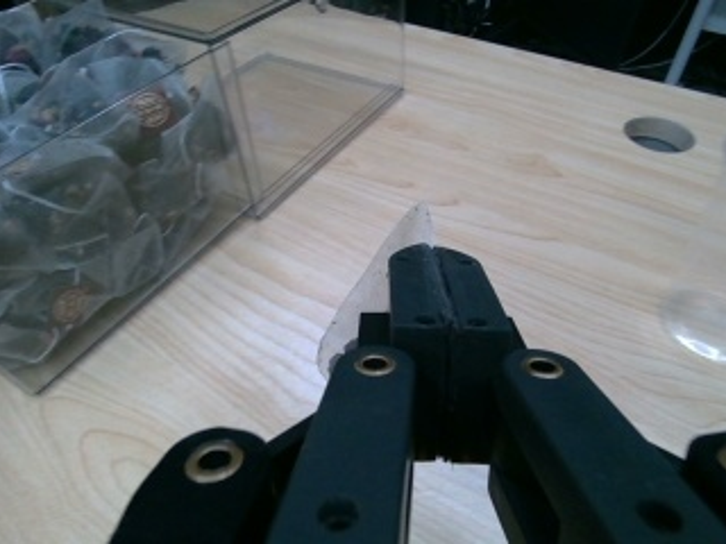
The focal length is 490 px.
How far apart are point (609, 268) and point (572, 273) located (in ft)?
0.069

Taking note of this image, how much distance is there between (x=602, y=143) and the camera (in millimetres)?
347

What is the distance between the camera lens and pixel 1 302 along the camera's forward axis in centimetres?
20.2

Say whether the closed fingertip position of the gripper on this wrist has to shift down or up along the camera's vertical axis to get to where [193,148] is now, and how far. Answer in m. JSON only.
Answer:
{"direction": "up", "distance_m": 0.068}

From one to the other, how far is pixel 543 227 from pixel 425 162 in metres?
0.096

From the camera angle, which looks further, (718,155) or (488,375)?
(718,155)

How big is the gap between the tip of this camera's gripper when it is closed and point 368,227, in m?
0.189

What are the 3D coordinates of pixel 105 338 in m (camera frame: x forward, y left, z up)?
(0.250, 0.127, -0.033)

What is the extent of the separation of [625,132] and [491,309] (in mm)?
349

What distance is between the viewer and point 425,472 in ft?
0.642

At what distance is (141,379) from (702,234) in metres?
0.260

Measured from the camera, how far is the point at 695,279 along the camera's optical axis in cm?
21.3

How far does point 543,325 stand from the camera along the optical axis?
241 mm

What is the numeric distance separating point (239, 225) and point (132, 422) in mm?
129

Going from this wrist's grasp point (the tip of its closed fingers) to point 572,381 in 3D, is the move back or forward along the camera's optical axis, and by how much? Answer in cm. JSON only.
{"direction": "back", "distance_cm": 4.3}

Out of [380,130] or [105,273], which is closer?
[105,273]

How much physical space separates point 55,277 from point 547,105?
0.353m

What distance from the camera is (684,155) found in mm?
332

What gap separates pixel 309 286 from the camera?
0.877 ft

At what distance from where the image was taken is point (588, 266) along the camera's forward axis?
267mm

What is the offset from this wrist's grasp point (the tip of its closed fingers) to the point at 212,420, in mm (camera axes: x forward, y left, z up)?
(105, 80, -58)

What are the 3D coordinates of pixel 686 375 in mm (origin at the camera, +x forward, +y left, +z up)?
(218, -149, -48)

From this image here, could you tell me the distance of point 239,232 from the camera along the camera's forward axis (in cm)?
29.9

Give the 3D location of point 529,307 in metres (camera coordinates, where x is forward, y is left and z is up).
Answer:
(0.250, -0.086, -0.018)

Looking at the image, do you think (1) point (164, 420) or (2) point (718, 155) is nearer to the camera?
(1) point (164, 420)

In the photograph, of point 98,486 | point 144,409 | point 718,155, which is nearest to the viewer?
point 98,486

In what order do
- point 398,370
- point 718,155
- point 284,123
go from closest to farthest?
point 398,370
point 284,123
point 718,155
